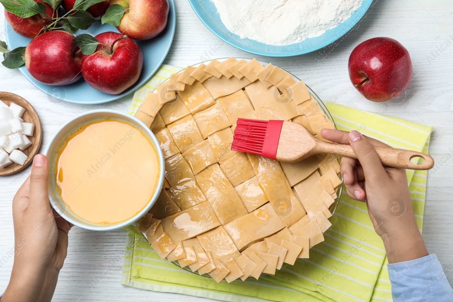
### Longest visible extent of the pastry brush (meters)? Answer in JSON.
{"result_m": 0.227}

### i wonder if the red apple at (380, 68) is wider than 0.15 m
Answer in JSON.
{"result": false}

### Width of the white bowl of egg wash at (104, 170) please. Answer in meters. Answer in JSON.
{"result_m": 0.135}

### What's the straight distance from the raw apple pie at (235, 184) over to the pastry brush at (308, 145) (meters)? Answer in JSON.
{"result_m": 0.101}

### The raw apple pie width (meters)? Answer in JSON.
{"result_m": 0.261}

